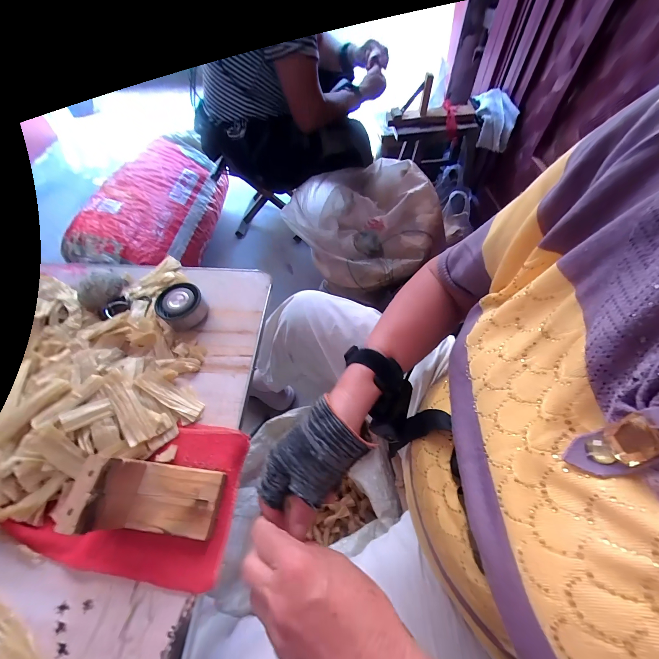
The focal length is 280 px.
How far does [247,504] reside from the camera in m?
0.465

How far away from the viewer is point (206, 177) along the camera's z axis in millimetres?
998

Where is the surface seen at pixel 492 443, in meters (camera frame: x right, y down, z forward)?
(0.112, 0.078, 0.191)

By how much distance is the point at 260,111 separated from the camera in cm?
68.8

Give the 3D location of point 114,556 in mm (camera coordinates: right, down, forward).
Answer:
(-213, 225, 275)

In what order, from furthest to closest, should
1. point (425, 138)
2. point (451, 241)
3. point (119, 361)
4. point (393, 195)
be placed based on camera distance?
point (451, 241)
point (425, 138)
point (393, 195)
point (119, 361)

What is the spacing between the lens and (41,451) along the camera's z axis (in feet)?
0.963

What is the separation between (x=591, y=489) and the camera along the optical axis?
0.138m

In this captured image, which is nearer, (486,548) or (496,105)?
(486,548)

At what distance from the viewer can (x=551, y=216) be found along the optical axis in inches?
7.77

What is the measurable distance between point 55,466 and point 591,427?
0.465 metres

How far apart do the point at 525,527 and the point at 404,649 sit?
0.109 meters

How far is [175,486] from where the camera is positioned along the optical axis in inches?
11.65

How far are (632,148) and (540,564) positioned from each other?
228mm

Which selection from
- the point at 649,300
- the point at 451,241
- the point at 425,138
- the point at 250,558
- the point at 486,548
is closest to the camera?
the point at 649,300

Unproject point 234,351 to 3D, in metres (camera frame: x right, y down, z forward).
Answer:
(-0.133, 0.032, 0.392)

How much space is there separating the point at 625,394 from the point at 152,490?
0.392 meters

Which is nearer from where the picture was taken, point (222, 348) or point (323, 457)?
point (323, 457)

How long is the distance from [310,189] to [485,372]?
0.727m

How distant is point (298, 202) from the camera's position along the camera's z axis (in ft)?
2.504

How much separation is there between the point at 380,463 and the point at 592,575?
37.8 cm

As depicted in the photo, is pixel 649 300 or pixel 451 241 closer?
pixel 649 300

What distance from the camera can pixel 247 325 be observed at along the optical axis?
413 millimetres
